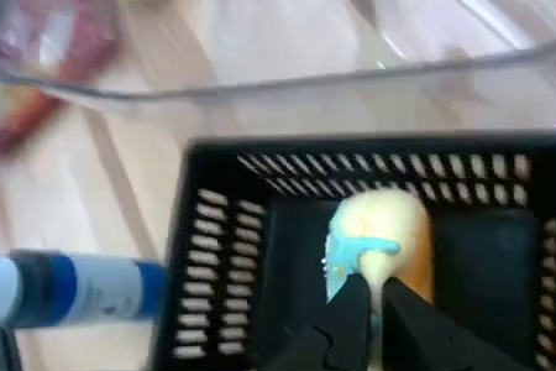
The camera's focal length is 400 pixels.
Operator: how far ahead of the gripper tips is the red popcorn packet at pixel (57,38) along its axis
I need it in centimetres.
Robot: 23.7 centimetres from the fingertips.
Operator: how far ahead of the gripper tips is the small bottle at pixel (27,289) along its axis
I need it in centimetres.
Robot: 4.7 centimetres from the fingertips.
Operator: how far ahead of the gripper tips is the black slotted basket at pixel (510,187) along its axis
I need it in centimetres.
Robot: 4.9 centimetres from the fingertips.
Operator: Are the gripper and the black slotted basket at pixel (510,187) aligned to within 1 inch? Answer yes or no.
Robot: No
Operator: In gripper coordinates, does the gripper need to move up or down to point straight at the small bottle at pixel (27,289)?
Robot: It's down.
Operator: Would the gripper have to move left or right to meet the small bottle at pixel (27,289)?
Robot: Looks like left.
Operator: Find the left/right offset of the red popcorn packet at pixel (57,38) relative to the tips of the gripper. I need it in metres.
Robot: Roughly 0.224 metres to the left.
